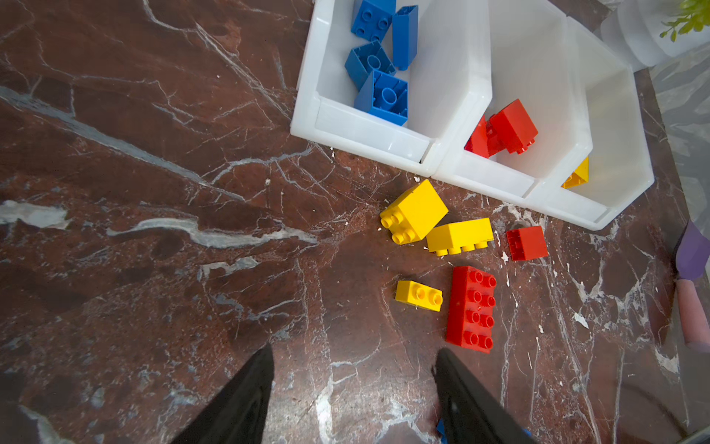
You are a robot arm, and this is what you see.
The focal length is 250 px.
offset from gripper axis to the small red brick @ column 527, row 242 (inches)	right 7.3 and down 2.0
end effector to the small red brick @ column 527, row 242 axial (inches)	6.4
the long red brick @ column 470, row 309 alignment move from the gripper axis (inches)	right 4.1 and down 2.9
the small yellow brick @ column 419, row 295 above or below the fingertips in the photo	above
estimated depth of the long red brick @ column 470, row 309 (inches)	8.5
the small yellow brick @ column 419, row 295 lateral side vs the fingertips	right
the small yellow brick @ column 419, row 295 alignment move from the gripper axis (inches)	right 2.1 and down 2.0
